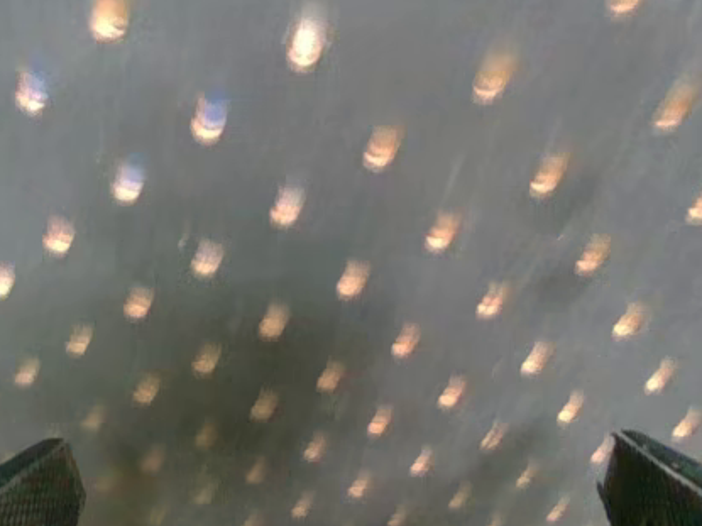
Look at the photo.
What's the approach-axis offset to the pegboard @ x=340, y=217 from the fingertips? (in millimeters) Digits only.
15

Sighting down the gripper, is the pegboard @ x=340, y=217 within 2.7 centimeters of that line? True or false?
false

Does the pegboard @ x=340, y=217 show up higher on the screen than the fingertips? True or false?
true

